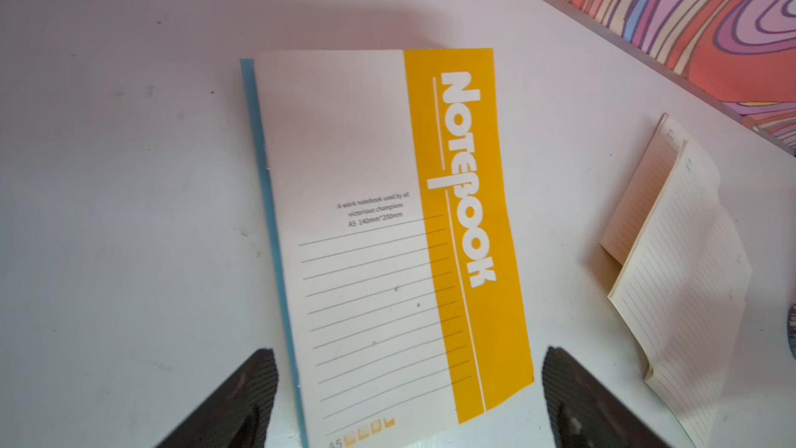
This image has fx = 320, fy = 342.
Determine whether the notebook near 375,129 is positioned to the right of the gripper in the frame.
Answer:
No
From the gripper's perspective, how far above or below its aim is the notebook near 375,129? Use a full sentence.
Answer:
In end-effector coordinates, the vertical delta from the gripper's pointing axis to the notebook near 375,129 is 0.032 m up.
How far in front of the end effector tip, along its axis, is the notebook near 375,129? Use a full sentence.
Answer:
For the fingertips to be even with the notebook near 375,129, the arm must advance 0.123 m.
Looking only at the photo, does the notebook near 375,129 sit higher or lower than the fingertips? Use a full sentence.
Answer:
The notebook near 375,129 is higher in the photo.
